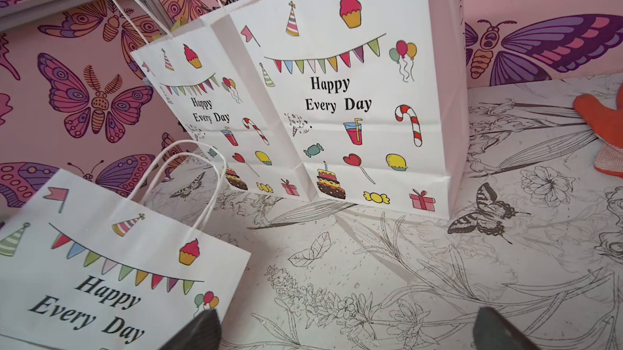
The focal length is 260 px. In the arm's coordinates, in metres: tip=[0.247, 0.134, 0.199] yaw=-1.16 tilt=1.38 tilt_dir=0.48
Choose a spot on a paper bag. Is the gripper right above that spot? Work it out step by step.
Paper bag: at (98, 269)
Going straight down, the gripper lands: below the image
Offset right in the image ~ -0.255 m
Offset up in the image ~ 0.095 m
Image right, in the arm's axes = (cos(yaw), sin(yaw)) = (cos(-1.16), sin(-1.16)) = (0.399, -0.917)
Image up, in the arm's axes = (-sin(yaw), cos(yaw)) = (0.917, 0.399)
Move = offset right * image right + offset up * image up = -0.255 * (0.399, -0.917) + 0.095 * (0.917, 0.399) = (-0.015, 0.272) m
New position = tip + move = (0.247, 0.134) + (-0.015, 0.272) = (0.232, 0.406) m
Distance to move = sqrt((-0.015)**2 + 0.272**2) = 0.272 m
Lined up (within 0.02 m)? 0.272 >= 0.02, so no
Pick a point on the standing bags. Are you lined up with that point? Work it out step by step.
Standing bags: at (343, 99)
Going straight down, the gripper lands: below the image
Offset right in the image ~ -0.011 m
Offset up in the image ~ 0.223 m
Image right, in the arm's axes = (cos(yaw), sin(yaw)) = (cos(-1.16), sin(-1.16)) = (0.399, -0.917)
Image up, in the arm's axes = (-sin(yaw), cos(yaw)) = (0.917, 0.399)
Move = offset right * image right + offset up * image up = -0.011 * (0.399, -0.917) + 0.223 * (0.917, 0.399) = (0.200, 0.099) m
New position = tip + move = (0.247, 0.134) + (0.200, 0.099) = (0.447, 0.233) m
Distance to move = sqrt(0.200**2 + 0.099**2) = 0.223 m
Lined up (within 0.02 m)? 0.223 >= 0.02, so no
